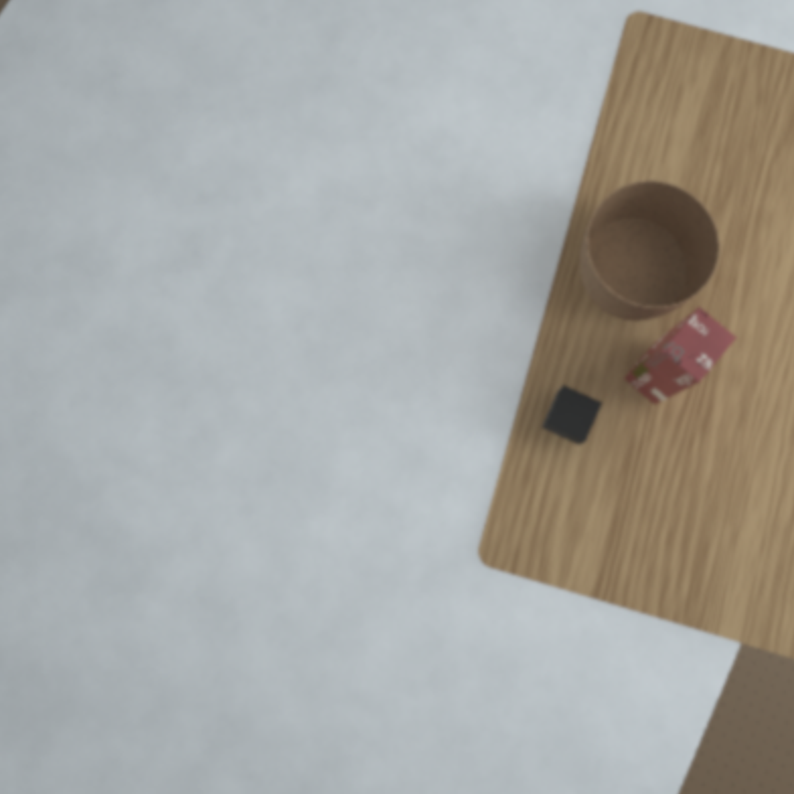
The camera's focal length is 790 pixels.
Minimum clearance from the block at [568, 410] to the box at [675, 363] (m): 0.042
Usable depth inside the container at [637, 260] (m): 0.077
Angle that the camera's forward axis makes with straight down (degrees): 9
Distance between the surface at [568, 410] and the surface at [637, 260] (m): 0.182
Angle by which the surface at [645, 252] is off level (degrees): 0
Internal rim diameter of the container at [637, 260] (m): 0.121
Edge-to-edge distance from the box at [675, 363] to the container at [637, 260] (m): 0.017
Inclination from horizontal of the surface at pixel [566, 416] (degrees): 2
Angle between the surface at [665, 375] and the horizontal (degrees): 90
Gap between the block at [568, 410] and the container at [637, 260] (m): 0.087
